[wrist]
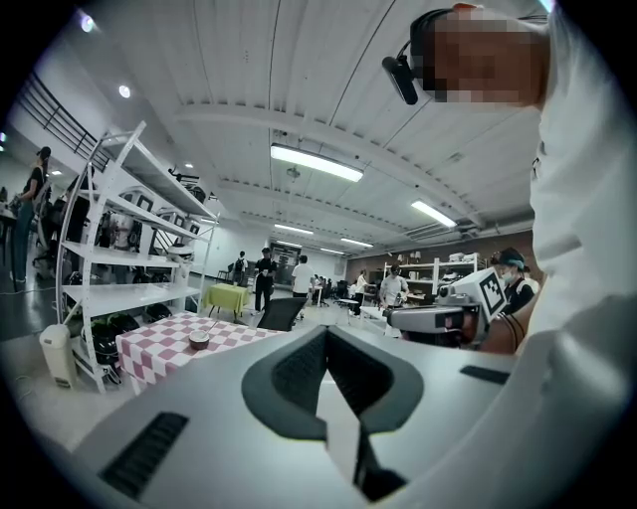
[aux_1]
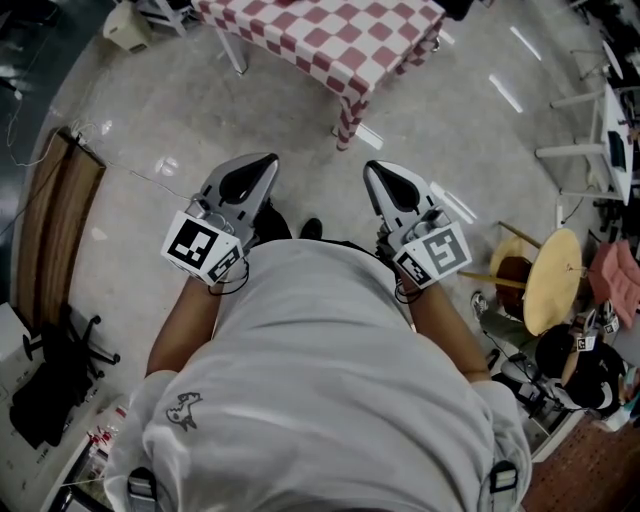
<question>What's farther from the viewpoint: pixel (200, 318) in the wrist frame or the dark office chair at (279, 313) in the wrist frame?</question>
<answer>The dark office chair at (279, 313) in the wrist frame.</answer>
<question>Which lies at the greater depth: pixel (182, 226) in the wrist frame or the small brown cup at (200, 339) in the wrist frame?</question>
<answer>Pixel (182, 226) in the wrist frame.</answer>
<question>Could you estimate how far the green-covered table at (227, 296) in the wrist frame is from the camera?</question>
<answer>Approx. 2.4 m.</answer>
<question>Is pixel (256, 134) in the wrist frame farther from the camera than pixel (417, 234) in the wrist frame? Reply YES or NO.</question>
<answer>NO.</answer>
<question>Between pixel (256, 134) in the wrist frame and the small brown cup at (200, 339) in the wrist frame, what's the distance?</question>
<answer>Approx. 2.4 m.</answer>
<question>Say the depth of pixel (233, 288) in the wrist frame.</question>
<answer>Approx. 2.6 m.</answer>
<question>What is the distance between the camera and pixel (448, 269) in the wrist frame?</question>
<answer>Approx. 3.1 m.</answer>
